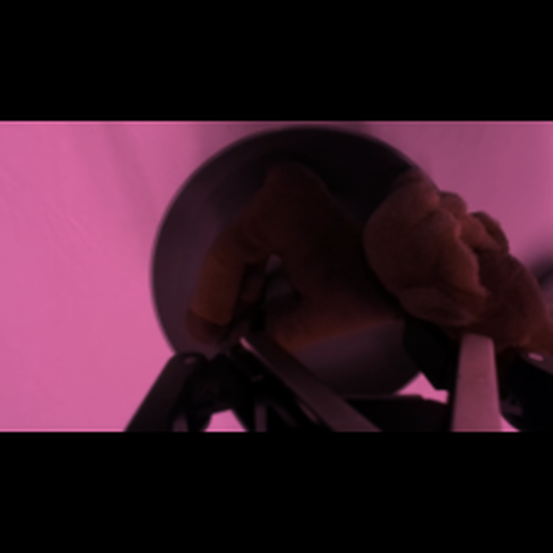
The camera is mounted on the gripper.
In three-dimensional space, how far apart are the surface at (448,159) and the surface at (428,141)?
1.8 cm
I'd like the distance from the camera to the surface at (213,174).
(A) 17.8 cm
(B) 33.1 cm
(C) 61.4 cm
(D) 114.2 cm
A
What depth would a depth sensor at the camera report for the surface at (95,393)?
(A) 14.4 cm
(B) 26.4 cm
B
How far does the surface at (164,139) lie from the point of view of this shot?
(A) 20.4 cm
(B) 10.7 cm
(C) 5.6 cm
A
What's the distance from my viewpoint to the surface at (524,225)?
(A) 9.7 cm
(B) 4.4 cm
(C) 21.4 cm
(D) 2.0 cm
C
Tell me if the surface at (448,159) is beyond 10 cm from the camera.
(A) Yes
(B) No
A
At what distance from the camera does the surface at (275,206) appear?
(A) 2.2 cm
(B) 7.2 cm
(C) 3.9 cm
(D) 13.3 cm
D
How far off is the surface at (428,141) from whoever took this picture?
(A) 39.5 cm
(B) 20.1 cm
B
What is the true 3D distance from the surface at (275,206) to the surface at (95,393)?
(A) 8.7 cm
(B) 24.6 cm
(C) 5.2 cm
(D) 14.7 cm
B
